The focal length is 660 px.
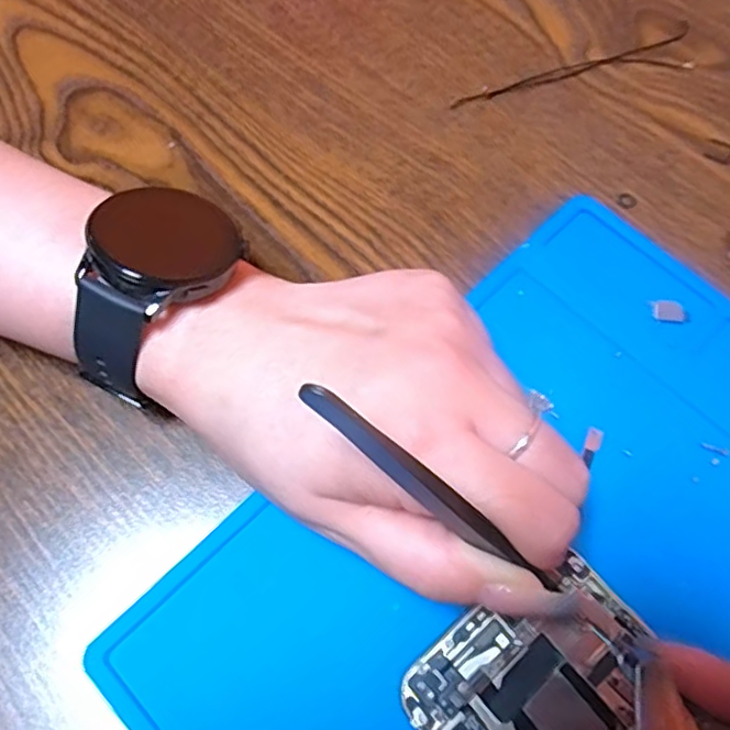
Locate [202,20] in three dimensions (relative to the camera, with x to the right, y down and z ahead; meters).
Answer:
(-0.071, -0.150, 0.289)

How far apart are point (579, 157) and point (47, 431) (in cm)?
21.9

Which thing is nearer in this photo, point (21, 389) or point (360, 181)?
point (21, 389)

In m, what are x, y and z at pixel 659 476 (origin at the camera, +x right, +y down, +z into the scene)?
(0.093, 0.035, 0.209)

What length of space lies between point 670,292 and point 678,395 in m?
0.04

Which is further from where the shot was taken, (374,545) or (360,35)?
(360,35)

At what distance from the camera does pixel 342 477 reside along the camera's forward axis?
0.16 metres

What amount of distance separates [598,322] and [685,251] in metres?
0.05

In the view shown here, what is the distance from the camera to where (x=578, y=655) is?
0.18 m

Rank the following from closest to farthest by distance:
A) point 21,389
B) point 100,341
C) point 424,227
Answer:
point 100,341, point 21,389, point 424,227

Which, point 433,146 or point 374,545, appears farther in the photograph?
point 433,146

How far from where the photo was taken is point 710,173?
10.14 inches

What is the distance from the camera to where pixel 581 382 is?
0.22 metres

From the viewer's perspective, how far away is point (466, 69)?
0.28 meters

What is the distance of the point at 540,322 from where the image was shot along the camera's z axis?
0.23 metres

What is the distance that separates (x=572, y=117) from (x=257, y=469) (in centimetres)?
19.6

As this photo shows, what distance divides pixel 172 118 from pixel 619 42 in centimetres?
19.1

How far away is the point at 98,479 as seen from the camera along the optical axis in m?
0.21

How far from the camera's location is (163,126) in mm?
264

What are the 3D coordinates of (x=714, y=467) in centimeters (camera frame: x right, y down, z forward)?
(11.0, 3.3, 21.0)

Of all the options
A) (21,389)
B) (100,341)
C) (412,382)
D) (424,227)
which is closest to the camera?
(412,382)

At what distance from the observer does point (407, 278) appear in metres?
0.19

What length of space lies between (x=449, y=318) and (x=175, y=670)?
0.416ft
